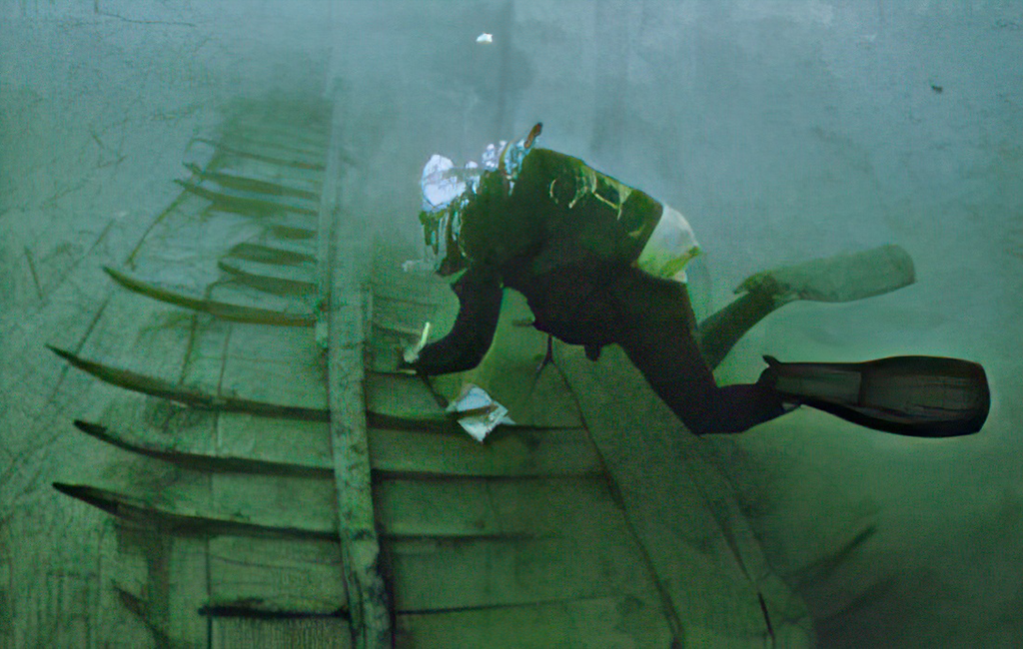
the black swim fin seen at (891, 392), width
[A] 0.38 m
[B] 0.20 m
[B] 0.20 m
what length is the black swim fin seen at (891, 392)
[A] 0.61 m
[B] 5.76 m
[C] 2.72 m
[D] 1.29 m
[A] 0.61 m
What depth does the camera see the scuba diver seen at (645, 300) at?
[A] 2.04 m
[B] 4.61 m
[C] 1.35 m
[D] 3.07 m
[A] 2.04 m
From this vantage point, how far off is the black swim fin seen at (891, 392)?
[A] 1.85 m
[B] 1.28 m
[A] 1.85 m
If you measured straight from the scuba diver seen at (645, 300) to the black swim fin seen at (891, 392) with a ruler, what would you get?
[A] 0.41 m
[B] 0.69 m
[B] 0.69 m
